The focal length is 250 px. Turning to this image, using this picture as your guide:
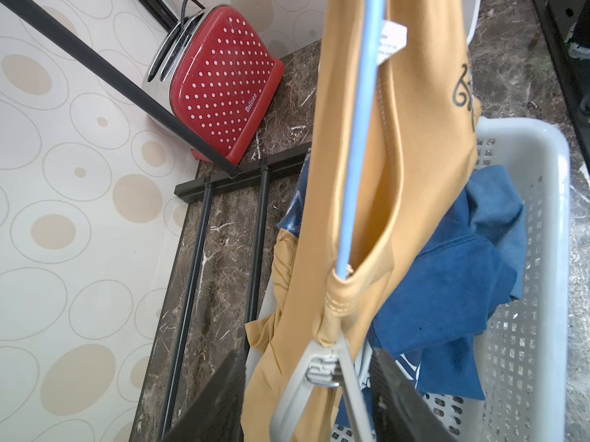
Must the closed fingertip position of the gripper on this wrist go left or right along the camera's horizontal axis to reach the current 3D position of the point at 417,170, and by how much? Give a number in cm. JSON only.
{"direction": "right", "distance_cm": 7.0}

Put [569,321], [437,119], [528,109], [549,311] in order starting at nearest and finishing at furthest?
[437,119] < [549,311] < [569,321] < [528,109]

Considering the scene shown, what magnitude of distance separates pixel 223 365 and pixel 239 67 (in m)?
0.559

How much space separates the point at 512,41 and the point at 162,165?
2.376ft

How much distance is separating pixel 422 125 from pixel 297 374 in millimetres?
139

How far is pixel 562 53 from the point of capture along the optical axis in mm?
315

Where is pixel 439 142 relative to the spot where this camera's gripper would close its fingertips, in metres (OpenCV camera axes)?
(0.082, -0.095, 0.050)

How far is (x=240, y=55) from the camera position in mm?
512

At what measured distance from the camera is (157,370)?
1.676ft

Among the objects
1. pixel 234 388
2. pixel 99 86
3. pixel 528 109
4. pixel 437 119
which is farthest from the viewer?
pixel 99 86

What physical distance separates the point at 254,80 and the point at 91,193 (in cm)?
39.4

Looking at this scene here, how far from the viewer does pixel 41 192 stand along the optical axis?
44.9 cm

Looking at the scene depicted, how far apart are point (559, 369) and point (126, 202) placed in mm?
691

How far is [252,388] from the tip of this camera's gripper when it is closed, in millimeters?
173

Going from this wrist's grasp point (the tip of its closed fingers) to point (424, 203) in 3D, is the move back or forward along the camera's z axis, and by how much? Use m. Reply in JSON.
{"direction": "forward", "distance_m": 0.057}

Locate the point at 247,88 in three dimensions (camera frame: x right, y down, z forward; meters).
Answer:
(-0.100, -0.268, 0.542)

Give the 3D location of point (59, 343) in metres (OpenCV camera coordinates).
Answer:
(-0.404, 0.199, 0.449)

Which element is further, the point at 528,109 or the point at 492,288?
the point at 528,109

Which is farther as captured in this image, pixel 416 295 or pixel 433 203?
pixel 416 295

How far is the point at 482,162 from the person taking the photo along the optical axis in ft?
0.866

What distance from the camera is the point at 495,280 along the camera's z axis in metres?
0.177

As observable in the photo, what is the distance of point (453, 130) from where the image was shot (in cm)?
14.2

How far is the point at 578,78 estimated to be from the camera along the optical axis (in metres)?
0.290

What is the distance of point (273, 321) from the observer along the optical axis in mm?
286

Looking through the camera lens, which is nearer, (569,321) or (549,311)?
(549,311)

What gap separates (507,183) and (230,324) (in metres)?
0.442

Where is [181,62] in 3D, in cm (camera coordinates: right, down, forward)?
(-20.3, -26.8, 45.7)
